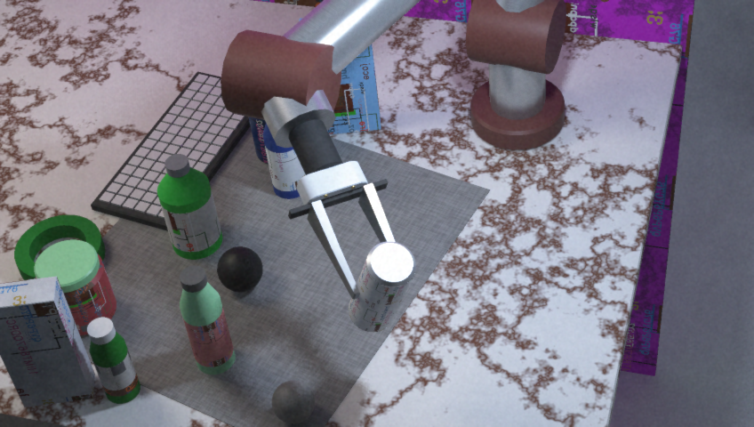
### Work out how far the box at x=43, y=343 is from the camera's viewpoint. Tell me briefly.
1.51 m from the camera.

### What's the range from the camera to the surface at x=60, y=228? Tell me briefly.
1.77 m from the camera.

### The surface at x=293, y=10 closer than the ball at x=239, y=269?
no

### What distance is the bottle at x=112, y=362 from the camera at? Tell me briefly.
Approximately 1.52 m.

### Tell me how far into the scene the jar at x=79, y=280 sits, measured from the camera. Answer in a sentence.
The camera is 1.59 m from the jar at x=79, y=280.

### Find the depth of the surface at x=581, y=246. Answer in a sentence.
It's about 1.69 m away.

### How far does the surface at x=114, y=208 lie from the point of view of this shot? Tell me briefly.
Close to 1.80 m.

### Is the surface at x=454, y=17 less than 1 m out from the lens?
no

